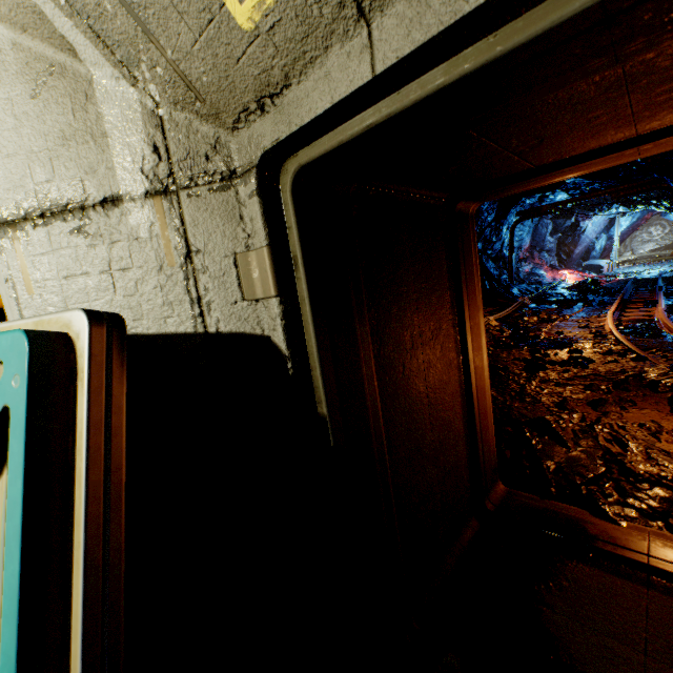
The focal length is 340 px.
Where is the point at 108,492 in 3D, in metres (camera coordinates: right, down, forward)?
(-0.66, 0.45, 0.97)

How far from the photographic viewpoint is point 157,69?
3.76 feet

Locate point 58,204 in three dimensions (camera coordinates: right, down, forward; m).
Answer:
(-1.12, -0.53, 1.36)

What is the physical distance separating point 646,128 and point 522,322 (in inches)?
350

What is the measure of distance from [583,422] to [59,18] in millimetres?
4751

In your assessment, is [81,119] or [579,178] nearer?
[81,119]

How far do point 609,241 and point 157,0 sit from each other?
2806cm

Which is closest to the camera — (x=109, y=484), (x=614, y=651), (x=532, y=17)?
(x=532, y=17)

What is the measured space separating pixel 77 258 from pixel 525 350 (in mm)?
7176

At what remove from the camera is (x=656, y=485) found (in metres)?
2.54

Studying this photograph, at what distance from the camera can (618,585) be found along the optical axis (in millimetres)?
1926

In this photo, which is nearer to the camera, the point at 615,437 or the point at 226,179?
the point at 226,179

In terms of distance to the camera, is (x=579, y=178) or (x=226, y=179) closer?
(x=226, y=179)

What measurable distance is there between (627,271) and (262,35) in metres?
25.4

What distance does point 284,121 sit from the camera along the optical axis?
3.49 feet

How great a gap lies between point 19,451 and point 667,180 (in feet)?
47.8

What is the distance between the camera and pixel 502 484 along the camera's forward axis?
112 inches

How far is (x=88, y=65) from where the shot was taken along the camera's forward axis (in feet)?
4.09

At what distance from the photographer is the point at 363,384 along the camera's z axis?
1571 mm

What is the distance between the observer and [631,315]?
27.0 ft

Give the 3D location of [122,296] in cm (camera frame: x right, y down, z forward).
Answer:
(-89, -17, 139)

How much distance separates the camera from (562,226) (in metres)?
19.2

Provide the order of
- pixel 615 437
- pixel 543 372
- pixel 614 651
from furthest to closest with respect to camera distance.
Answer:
1. pixel 543 372
2. pixel 615 437
3. pixel 614 651
